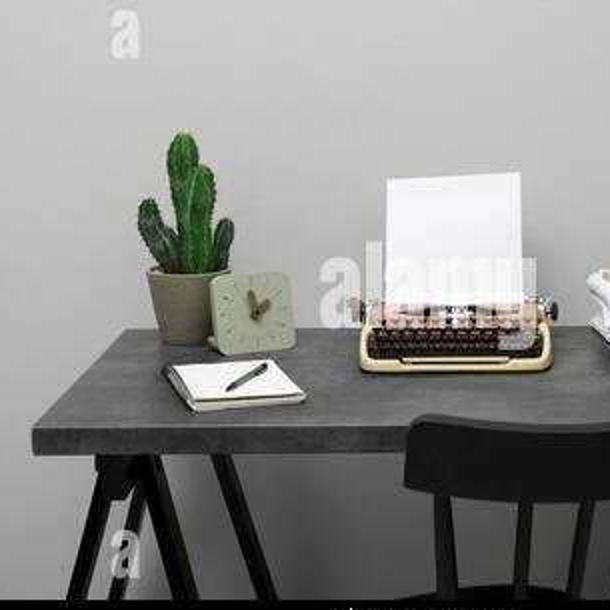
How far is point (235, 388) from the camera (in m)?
1.679
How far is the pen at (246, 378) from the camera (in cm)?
172.2
